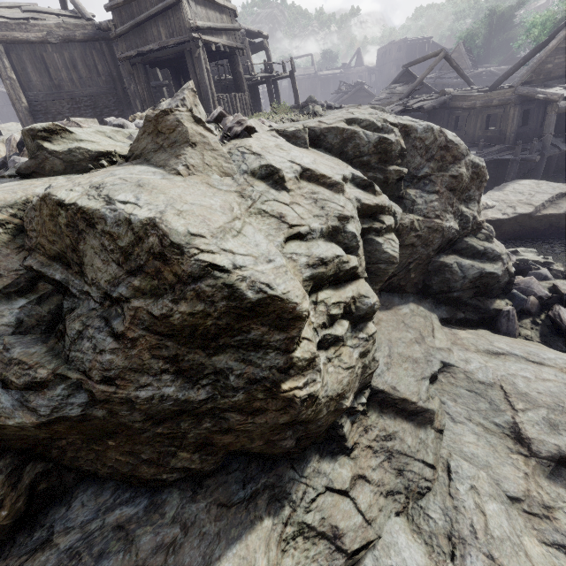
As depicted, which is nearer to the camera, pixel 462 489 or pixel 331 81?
pixel 462 489

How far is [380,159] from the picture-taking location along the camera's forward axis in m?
6.63

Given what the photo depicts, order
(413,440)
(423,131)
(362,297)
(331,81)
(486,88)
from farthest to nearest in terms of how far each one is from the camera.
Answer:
(331,81)
(486,88)
(423,131)
(413,440)
(362,297)

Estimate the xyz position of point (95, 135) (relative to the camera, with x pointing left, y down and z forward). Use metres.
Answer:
(3.17, -2.50, 4.80)

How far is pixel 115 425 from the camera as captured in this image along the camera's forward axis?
2965 millimetres

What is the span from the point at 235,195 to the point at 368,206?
2.58 metres

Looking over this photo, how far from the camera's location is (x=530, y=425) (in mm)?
5180

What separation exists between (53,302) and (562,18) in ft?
139

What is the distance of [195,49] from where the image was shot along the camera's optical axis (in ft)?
34.1

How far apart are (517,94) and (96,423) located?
79.5ft

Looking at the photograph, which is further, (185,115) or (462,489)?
(462,489)

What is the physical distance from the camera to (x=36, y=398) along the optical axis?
2.58m

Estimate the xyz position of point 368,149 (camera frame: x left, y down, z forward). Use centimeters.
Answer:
(-192, -301, 635)

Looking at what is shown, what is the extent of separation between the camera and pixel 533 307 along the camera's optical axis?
848 centimetres

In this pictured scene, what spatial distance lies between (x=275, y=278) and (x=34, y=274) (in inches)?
101

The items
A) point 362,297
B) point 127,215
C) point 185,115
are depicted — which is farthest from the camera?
point 362,297

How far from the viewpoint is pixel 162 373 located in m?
2.74

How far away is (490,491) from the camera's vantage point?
447cm

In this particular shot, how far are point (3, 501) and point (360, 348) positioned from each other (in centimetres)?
464

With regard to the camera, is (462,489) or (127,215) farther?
(462,489)

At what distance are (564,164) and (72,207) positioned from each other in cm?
3062

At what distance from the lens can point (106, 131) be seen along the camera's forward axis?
5.16 meters

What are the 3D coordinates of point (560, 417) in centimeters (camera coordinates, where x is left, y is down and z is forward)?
(-507, 247, 518)
